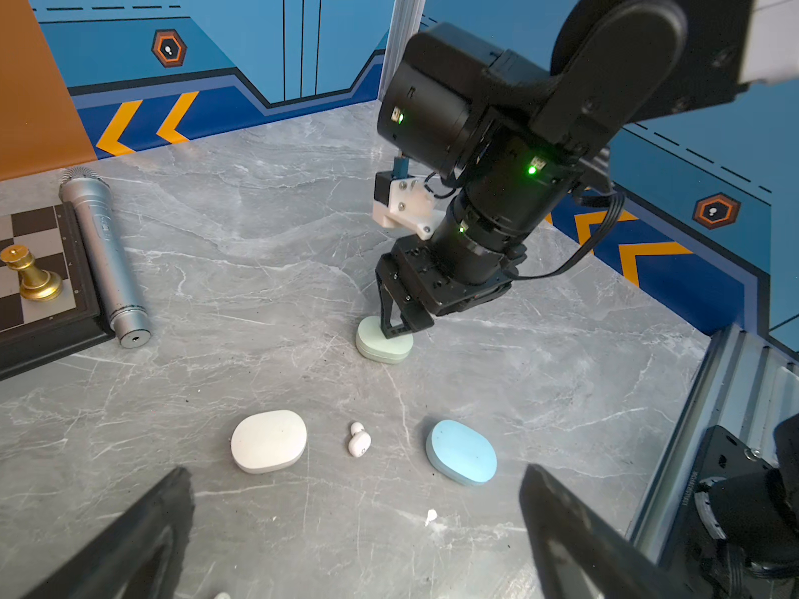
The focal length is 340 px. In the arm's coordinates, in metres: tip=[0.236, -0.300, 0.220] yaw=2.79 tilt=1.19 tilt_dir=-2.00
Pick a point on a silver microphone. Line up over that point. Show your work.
Silver microphone: at (85, 190)
Going straight down, the gripper lands at: (303, 561)
Error right in the picture ~ -0.272 m
Error up in the picture ~ 0.305 m
Picture right, in the arm's axes = (cos(yaw), sin(yaw)) = (cos(2.79), sin(2.79)) = (-0.939, 0.344)
Picture up, in the arm's axes = (-sin(yaw), cos(yaw)) = (-0.344, -0.939)
Move = error right * picture right + error up * picture up = -0.272 * (-0.939, 0.344) + 0.305 * (-0.344, -0.939) = (0.150, -0.380) m
Goal = tip + move = (0.236, -0.300) + (0.150, -0.380) = (0.386, -0.680) m
Distance to move = sqrt(0.150**2 + (-0.380)**2) = 0.409 m
Already lined up (within 0.02 m)? 0.409 >= 0.02, so no
